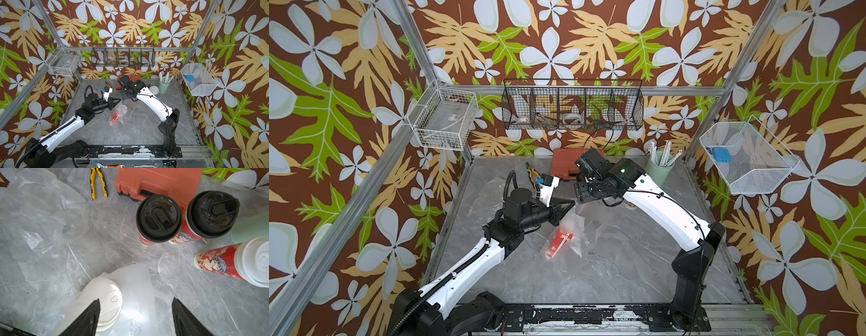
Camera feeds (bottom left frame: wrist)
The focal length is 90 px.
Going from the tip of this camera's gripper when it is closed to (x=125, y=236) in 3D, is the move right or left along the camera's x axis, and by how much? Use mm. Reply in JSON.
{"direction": "left", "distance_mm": 31}

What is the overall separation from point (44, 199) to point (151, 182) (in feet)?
1.222

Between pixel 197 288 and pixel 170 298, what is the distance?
102mm

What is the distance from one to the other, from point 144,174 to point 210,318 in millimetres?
512

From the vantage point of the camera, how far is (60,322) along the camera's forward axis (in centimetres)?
32.8

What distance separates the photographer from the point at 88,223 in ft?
1.172

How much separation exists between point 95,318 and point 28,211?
0.455m

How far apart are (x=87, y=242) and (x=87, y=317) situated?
1.030 feet

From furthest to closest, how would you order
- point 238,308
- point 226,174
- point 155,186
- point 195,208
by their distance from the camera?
point 226,174, point 238,308, point 155,186, point 195,208

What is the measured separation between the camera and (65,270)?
0.342 meters

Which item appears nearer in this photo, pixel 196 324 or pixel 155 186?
pixel 196 324

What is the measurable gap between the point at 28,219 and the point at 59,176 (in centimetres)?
19.3

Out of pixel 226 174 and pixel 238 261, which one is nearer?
pixel 238 261

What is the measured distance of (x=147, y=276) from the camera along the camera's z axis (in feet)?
1.116

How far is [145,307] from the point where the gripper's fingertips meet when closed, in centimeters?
27.3

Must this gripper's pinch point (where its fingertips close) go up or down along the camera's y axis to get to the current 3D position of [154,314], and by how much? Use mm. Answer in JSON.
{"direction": "down", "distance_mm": 154}

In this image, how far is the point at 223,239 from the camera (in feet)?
1.156

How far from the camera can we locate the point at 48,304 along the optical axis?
33.3 centimetres

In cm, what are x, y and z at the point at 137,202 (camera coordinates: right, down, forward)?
(1.4, -17.8, 36.3)

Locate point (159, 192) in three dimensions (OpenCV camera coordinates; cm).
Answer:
(8.6, -19.1, 32.5)

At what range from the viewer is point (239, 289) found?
0.336 meters

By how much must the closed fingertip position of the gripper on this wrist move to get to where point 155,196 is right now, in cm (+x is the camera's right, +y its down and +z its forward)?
(3.9, -14.5, 7.8)

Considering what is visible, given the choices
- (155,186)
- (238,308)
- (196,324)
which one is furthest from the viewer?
(238,308)

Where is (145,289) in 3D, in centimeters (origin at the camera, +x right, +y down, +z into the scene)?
(4.0, 12.7, 33.5)

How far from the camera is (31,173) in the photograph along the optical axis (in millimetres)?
304

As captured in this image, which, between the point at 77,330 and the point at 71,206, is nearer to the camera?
the point at 77,330

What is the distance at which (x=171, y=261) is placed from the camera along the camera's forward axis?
345 mm
